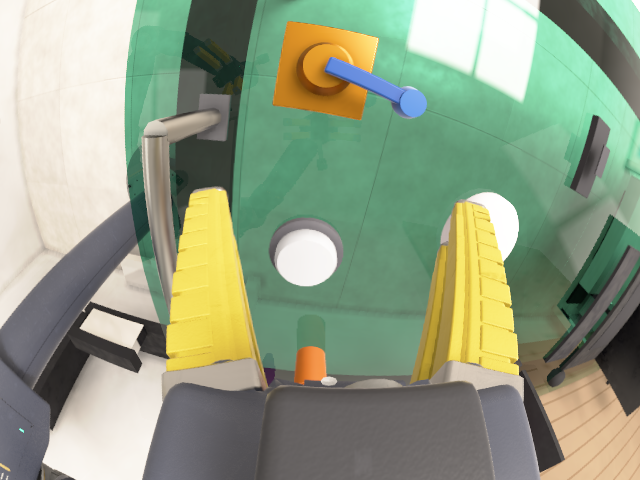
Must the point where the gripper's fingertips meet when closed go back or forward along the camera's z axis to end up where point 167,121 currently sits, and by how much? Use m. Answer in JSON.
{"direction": "forward", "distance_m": 0.030}

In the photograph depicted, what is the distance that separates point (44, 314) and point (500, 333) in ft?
2.524

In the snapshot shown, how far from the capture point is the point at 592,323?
58.8 centimetres

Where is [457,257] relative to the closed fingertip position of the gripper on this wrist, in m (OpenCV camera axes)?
(0.042, 0.016, -0.054)

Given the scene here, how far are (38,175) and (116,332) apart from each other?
1.368m

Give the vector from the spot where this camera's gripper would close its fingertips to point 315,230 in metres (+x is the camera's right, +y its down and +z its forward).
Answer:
(-0.018, -0.004, 0.221)

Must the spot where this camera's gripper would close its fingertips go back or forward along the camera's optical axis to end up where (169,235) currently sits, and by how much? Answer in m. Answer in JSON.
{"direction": "forward", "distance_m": 0.072}

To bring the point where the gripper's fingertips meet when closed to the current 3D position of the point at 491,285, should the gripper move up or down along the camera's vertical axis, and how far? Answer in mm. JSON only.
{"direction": "down", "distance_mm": 25}

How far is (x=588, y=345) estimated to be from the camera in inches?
27.05

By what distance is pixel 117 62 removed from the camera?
0.778 metres

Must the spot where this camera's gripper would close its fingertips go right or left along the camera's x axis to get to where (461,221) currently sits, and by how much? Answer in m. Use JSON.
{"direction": "right", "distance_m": 0.056}

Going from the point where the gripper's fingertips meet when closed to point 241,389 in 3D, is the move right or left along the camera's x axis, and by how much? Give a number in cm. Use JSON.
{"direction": "left", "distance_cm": 2.9}

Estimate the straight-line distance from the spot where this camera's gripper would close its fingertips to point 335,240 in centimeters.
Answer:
23.2

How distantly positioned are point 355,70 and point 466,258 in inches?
6.65

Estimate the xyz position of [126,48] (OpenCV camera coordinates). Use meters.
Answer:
(-0.897, -0.888, 0.751)

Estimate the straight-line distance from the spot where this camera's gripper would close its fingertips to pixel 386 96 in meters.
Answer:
0.124

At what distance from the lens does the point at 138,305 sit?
4.008 ft

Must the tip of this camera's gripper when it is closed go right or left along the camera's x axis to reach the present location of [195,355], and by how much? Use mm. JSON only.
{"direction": "left", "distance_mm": 43}

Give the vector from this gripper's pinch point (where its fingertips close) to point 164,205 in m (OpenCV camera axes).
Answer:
(-0.147, -0.021, 0.054)

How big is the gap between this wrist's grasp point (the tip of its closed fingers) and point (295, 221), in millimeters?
224
